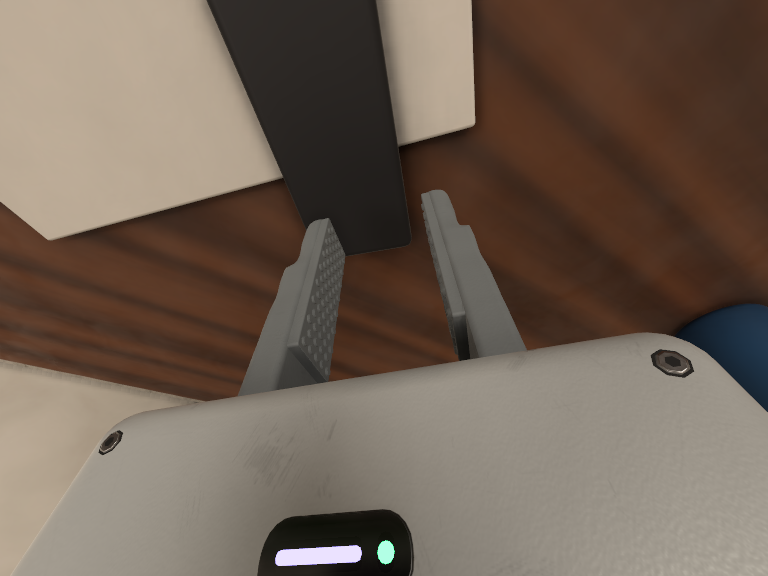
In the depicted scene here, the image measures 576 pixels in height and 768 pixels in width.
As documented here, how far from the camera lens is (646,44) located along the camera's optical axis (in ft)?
0.41

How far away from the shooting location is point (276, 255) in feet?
0.65

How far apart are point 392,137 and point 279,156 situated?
0.177 feet

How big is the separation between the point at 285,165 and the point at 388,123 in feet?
0.17

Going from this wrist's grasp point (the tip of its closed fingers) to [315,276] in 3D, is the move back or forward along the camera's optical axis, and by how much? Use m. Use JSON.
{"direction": "back", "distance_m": 0.042}

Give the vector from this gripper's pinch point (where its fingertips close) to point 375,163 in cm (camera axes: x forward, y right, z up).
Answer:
(-0.3, -0.2, 2.4)

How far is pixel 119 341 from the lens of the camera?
25.9 cm

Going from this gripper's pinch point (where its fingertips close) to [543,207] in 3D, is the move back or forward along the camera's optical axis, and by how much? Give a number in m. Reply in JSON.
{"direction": "forward", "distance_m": 0.034}

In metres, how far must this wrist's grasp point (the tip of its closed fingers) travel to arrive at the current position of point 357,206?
0.02

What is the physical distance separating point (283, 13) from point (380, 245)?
105 mm

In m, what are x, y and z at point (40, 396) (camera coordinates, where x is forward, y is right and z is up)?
(1.547, -1.847, -0.583)

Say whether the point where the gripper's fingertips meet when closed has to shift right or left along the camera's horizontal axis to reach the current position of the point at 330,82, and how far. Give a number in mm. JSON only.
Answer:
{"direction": "left", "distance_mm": 20}

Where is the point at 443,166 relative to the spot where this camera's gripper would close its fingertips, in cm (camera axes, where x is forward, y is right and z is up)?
(1.6, 3.5, 3.1)

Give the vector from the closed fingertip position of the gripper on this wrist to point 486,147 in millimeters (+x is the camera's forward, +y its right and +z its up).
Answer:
(10, 56, 38)

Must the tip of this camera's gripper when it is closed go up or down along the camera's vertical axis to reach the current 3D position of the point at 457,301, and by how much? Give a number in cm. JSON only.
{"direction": "down", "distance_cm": 4.0}

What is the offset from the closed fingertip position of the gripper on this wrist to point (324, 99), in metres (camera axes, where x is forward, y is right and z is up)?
(-0.021, -0.023, 0.043)

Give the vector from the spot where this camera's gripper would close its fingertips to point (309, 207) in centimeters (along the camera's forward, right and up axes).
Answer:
(1.2, -3.8, 0.7)

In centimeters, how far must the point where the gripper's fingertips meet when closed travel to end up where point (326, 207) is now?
3.2

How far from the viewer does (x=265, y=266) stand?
8.00 inches

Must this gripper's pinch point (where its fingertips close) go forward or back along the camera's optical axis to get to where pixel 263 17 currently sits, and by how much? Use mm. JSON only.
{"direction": "back", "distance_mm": 38}
